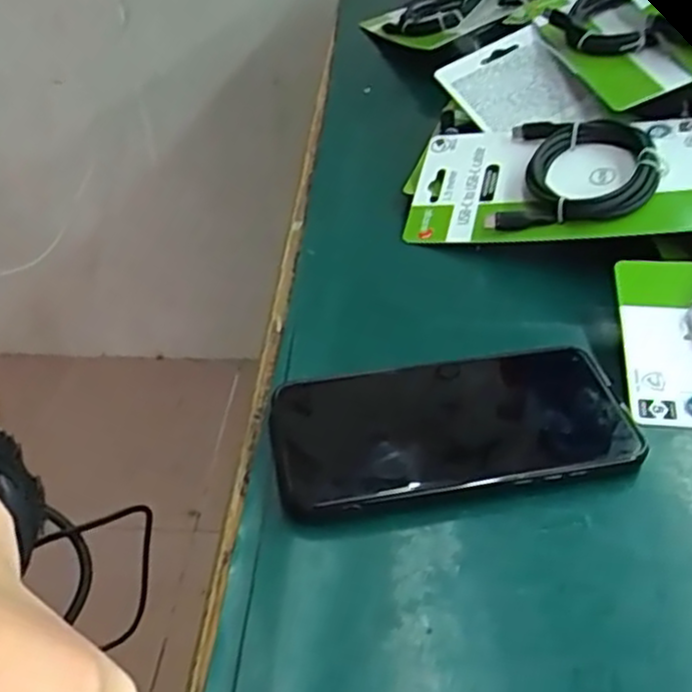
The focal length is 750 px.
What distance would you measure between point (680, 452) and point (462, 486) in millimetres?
105

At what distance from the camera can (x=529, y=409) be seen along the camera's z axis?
1.126ft

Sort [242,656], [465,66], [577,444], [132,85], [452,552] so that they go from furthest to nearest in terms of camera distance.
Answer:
[132,85] → [465,66] → [577,444] → [452,552] → [242,656]

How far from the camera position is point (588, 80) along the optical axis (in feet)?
1.723

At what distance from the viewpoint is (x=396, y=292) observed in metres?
0.518

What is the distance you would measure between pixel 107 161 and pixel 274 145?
0.342 metres

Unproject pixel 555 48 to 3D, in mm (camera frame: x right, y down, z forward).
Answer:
(157, -224, 566)

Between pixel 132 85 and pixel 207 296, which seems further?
pixel 207 296

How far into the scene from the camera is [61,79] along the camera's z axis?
1343 millimetres

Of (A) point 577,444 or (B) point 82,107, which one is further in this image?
(B) point 82,107

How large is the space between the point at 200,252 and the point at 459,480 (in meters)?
1.191

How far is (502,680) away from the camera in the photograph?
0.844 ft

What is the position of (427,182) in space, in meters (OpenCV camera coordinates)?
(0.054, -0.109, 0.502)

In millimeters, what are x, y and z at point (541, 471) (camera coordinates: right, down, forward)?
(83, 53, 313)

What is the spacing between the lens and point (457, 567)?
0.942 ft

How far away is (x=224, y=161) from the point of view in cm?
132.7

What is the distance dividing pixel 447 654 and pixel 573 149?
1.116 ft

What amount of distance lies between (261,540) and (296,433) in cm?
5.6

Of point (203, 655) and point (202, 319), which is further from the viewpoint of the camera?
point (202, 319)

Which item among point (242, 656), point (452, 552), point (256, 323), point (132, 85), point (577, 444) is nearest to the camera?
point (242, 656)

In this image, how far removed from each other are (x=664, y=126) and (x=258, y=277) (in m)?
1.023

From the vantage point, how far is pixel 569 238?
17.58 inches

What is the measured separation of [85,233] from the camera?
1.468 m
